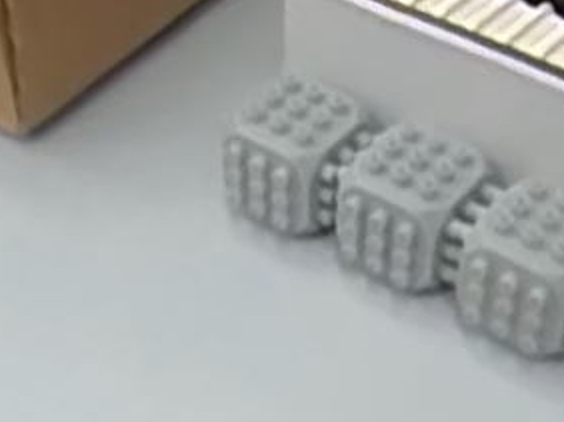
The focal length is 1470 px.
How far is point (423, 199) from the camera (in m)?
0.373
